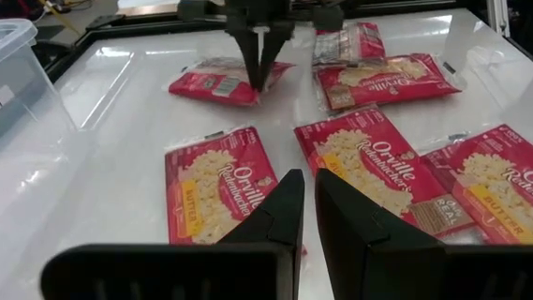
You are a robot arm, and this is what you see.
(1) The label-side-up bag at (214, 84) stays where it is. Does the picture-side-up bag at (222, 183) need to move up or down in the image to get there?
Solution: up
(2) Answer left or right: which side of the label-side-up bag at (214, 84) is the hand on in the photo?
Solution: right
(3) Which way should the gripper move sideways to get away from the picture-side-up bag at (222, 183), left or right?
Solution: right
